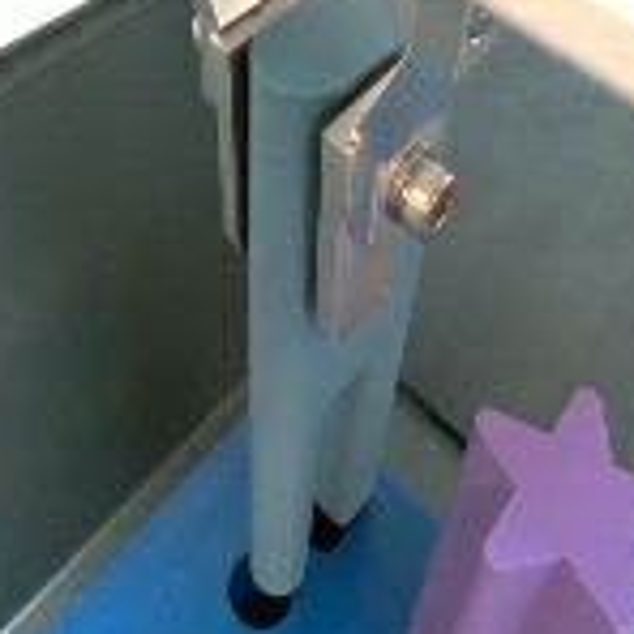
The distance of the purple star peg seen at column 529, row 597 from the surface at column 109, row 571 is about 5.8 in.
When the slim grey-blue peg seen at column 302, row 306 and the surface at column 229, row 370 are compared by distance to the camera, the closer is the slim grey-blue peg seen at column 302, row 306.
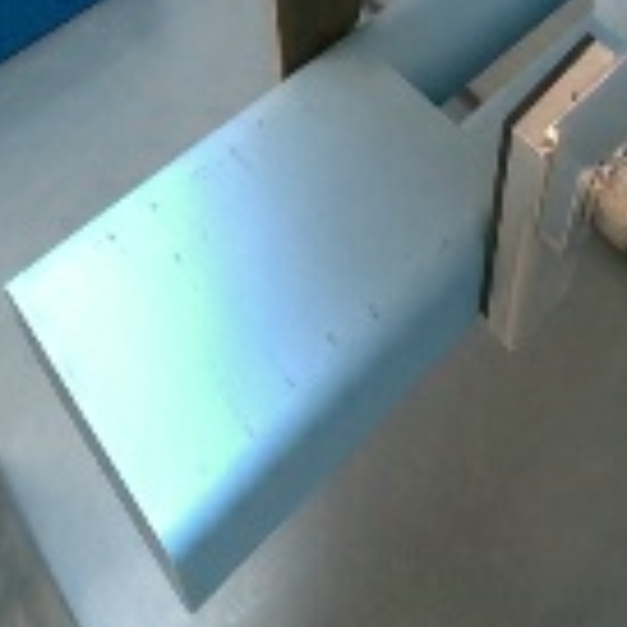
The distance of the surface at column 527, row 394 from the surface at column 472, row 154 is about 4.9 in.
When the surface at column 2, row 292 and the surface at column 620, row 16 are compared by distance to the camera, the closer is the surface at column 620, row 16.
